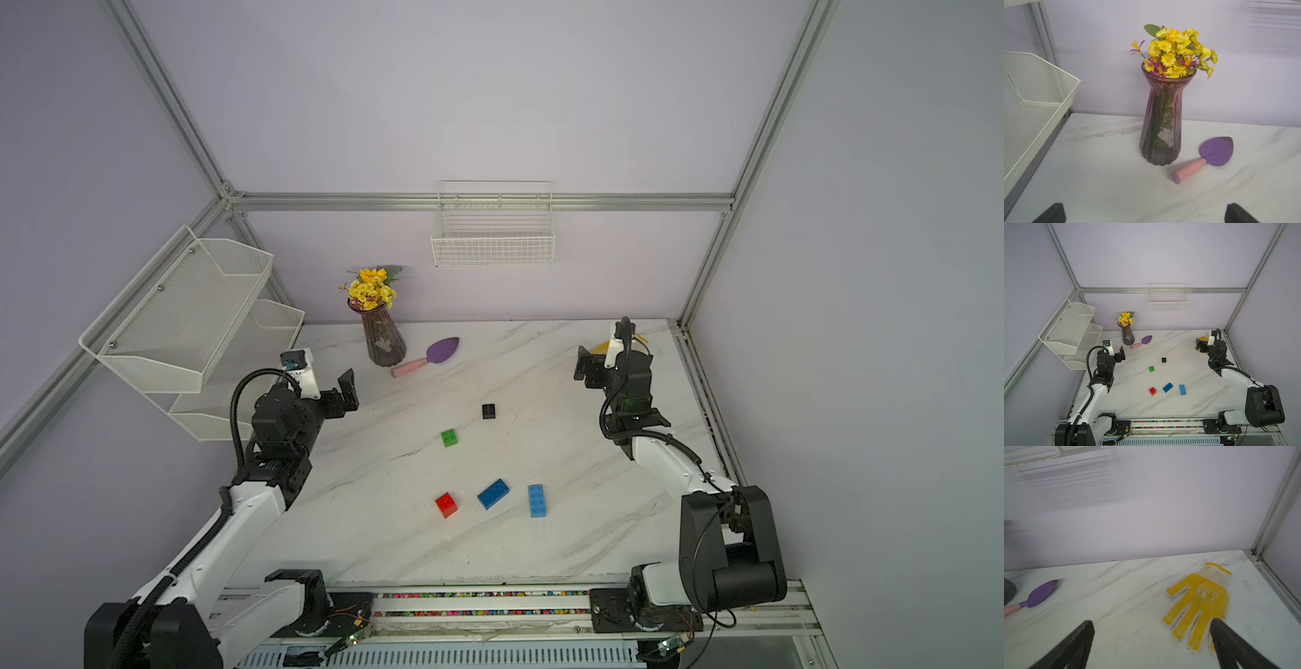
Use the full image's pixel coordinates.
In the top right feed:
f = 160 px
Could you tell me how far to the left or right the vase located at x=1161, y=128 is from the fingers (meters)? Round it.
0.03 m right

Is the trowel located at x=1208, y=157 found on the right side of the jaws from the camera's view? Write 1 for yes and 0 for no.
1

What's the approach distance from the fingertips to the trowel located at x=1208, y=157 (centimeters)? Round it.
approximately 27 cm

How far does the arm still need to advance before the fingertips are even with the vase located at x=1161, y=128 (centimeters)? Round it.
approximately 24 cm

